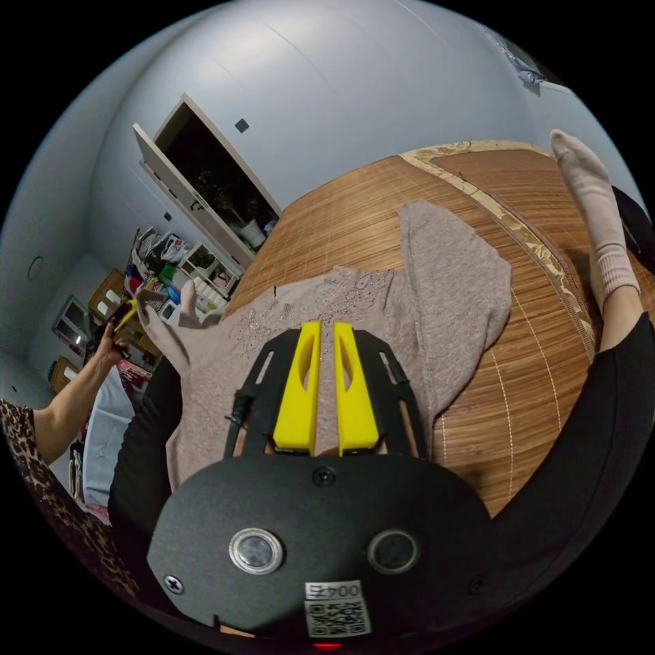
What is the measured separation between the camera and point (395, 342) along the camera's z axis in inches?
9.02

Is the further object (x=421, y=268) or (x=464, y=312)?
(x=421, y=268)

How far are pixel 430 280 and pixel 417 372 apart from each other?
0.14 meters

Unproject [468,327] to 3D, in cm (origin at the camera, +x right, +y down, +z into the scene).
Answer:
(15.9, -0.7, 17.7)

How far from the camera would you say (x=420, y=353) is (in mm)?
202

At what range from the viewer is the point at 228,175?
1923 mm

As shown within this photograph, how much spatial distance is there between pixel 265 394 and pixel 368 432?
0.145ft

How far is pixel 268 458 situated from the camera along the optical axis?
4.9cm

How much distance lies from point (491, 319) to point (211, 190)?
128.97 inches

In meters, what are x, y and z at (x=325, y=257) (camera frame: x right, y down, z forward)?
(-0.001, -0.190, 0.449)

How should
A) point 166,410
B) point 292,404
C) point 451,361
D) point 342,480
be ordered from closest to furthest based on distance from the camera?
point 342,480
point 292,404
point 451,361
point 166,410

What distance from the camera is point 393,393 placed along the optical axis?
7.6 cm

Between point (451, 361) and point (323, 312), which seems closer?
point (451, 361)

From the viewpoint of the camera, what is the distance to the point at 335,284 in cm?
35.6

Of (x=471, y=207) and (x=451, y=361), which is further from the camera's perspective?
(x=471, y=207)

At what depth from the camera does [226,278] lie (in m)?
2.23

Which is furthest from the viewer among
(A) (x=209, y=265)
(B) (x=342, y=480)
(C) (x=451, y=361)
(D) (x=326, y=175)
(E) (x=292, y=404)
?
(A) (x=209, y=265)

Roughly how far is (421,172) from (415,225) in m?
0.45

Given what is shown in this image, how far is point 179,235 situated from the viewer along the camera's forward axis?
1844 mm

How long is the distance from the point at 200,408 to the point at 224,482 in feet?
1.42

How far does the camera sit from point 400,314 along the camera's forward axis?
0.24 metres

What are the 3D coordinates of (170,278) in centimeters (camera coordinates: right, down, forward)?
(-186.8, -67.3, 179.9)

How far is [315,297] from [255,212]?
10.844 ft
